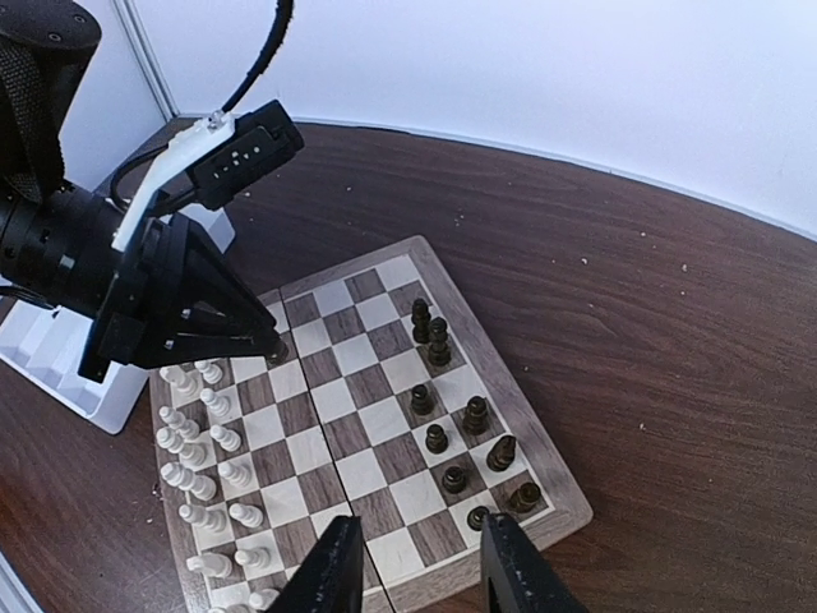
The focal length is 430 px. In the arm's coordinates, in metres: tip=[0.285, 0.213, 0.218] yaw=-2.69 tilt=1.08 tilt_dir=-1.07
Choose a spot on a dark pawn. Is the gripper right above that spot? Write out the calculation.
Dark pawn: at (503, 454)
Spot straight below the gripper: (450, 571)
Gap right in the image ≈ 0.036 m
Gap up in the image ≈ 0.067 m
Image right, in the arm's axes = (cos(yaw), sin(yaw)) = (cos(-2.69), sin(-2.69)) = (-0.900, -0.436)
Image up, in the arm's axes = (-sin(yaw), cos(yaw)) = (0.436, -0.900)
Move = gap right × image right + gap up × image up = 0.036 × (-0.900, -0.436) + 0.067 × (0.436, -0.900) = (-0.003, -0.076) m
Target = tip + move = (0.285, 0.213) + (-0.003, -0.076) = (0.282, 0.137) m
Distance to move = √((-0.003)² + (-0.076)²) = 0.076 m
Lined up (within 0.02 m)? 0.076 ≥ 0.02, so no
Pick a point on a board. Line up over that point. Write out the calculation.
Board: at (333, 434)
Spot straight below the gripper: (450, 571)
Gap right in the image ≈ -0.080 m
Gap up in the image ≈ 0.097 m
Image right, in the arm's axes = (cos(yaw), sin(yaw)) = (cos(-2.69), sin(-2.69)) = (-0.900, -0.436)
Image up, in the arm's axes = (-sin(yaw), cos(yaw)) = (0.436, -0.900)
Move = gap right × image right + gap up × image up = -0.080 × (-0.900, -0.436) + 0.097 × (0.436, -0.900) = (0.114, -0.052) m
Target = tip + move = (0.285, 0.213) + (0.114, -0.052) = (0.399, 0.161) m
Distance to move = √(0.114² + (-0.052)²) = 0.125 m
Lined up to begin with (within 0.02 m)? 0.125 ≥ 0.02, so no
